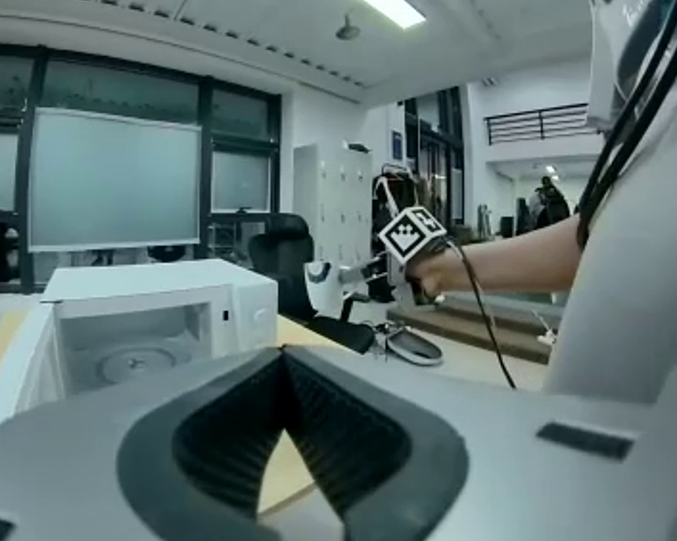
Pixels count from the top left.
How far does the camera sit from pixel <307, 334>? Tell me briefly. I'd say 1.01 metres.
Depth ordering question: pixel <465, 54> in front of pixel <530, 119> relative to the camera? Yes.
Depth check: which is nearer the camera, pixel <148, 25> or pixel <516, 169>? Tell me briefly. Looks like pixel <148, 25>.
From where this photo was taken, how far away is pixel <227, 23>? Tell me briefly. About 2.01 metres.
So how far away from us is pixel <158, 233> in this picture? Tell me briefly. Maybe 2.64 metres.
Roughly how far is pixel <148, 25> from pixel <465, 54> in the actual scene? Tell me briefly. ~3.59 metres
